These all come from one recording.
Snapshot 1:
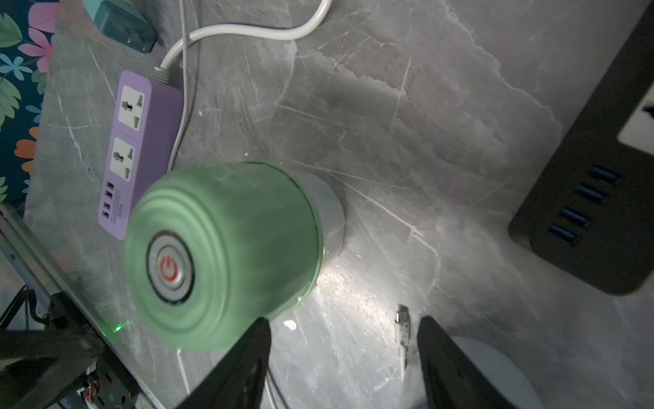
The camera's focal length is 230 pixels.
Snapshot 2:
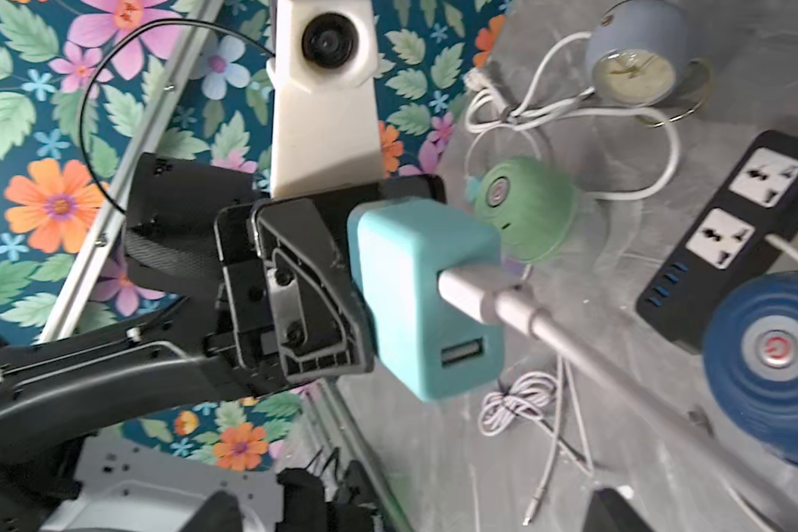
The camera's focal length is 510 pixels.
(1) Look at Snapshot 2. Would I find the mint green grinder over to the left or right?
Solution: right
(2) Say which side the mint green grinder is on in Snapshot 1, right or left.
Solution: left
